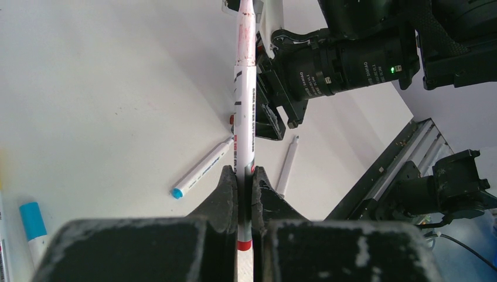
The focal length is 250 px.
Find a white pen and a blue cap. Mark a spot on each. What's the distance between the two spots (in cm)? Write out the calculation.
White pen: at (245, 69), depth: about 11.0 cm
Blue cap: at (35, 229), depth: about 21.0 cm
Gap across the image: about 20.7 cm
Depth gap = 21.0 - 11.0 = 10.0 cm
Straight-line distance = sqrt(gap across the image^2 + depth gap^2) = sqrt(20.7^2 + 10.0^2) = 23.0 cm
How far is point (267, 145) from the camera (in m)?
0.370
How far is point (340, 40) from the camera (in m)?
0.224
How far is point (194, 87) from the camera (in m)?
0.345
